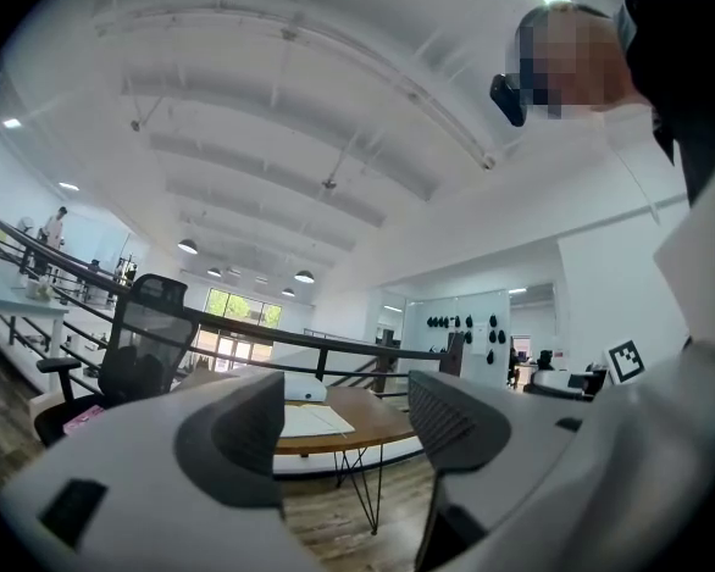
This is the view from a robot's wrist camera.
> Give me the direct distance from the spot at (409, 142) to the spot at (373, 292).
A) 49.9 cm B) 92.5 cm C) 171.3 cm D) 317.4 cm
D
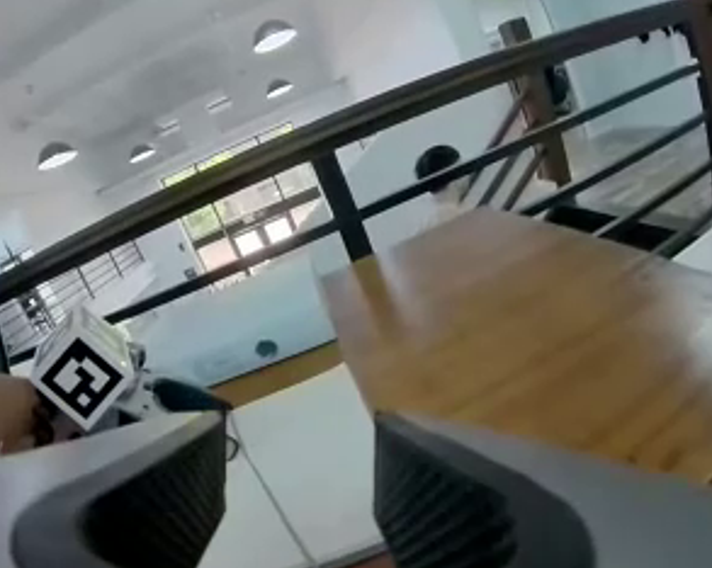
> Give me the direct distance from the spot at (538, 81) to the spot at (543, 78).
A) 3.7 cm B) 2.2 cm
A
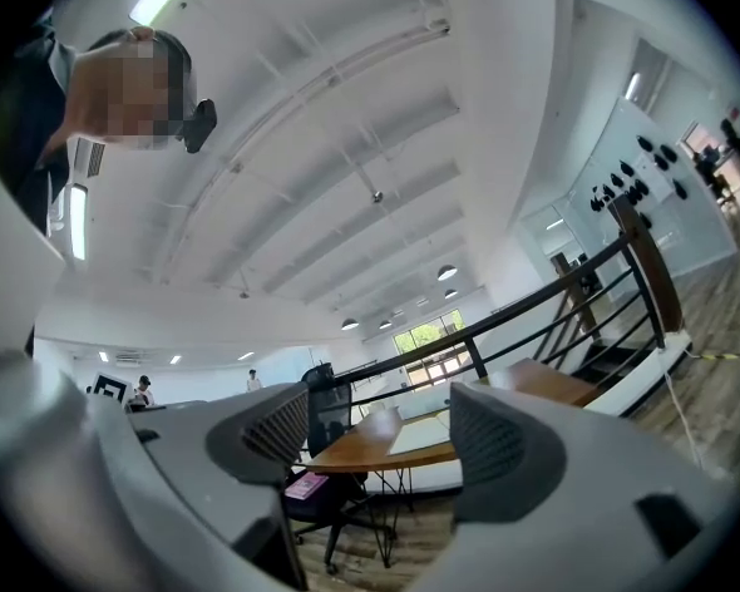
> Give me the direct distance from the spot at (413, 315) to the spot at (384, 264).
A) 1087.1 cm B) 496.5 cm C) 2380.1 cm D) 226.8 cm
D
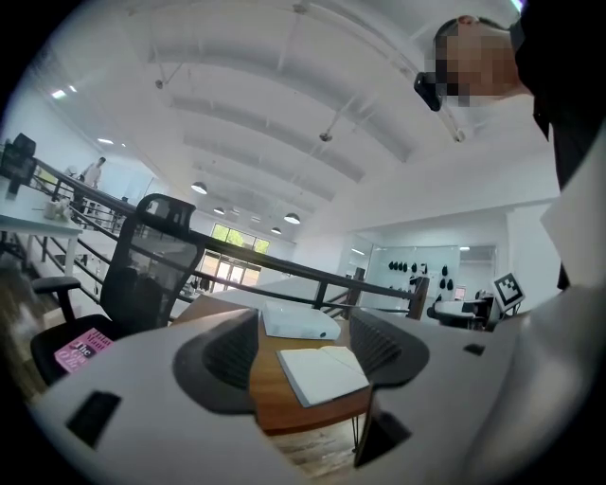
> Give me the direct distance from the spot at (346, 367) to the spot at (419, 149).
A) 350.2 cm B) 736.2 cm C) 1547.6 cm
A
